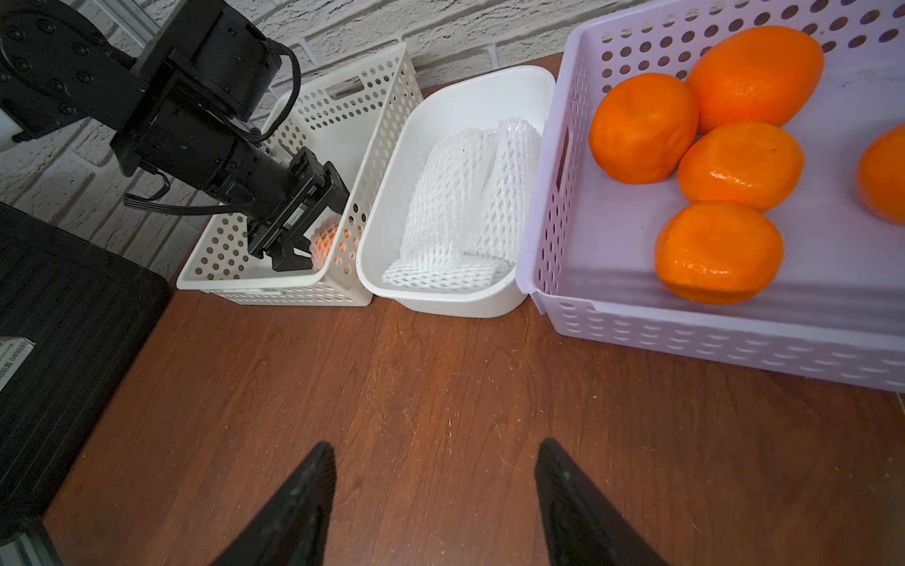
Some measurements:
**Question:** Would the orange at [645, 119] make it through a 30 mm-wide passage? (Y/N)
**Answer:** N

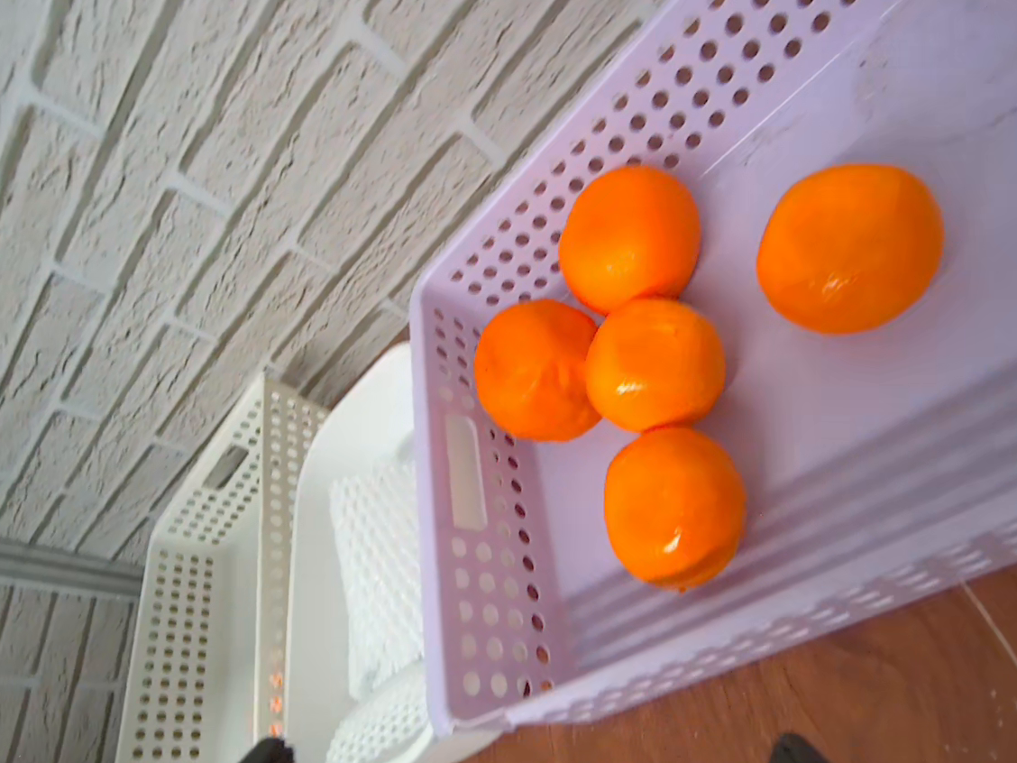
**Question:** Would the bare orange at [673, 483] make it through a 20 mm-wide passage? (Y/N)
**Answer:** N

